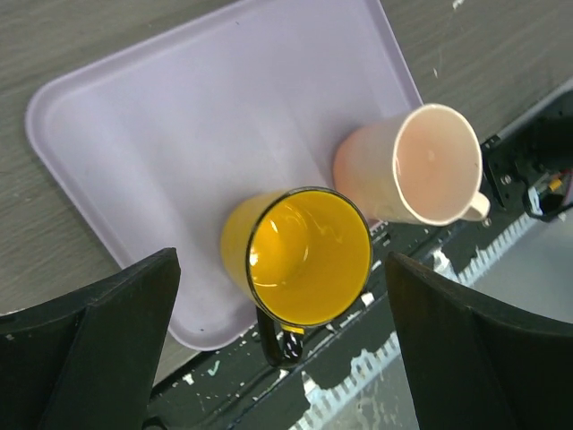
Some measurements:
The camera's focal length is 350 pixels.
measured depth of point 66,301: 0.088 metres
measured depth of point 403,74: 0.340 metres
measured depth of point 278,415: 0.307 metres
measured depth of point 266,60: 0.288 metres
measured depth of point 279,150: 0.296 metres
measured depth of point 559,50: 0.451 metres
